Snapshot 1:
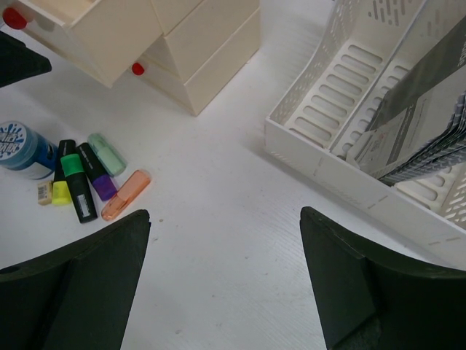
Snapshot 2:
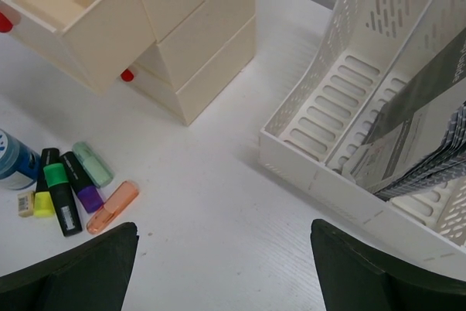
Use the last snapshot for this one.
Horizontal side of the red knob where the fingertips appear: right
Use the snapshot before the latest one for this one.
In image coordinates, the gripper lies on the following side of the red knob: right.
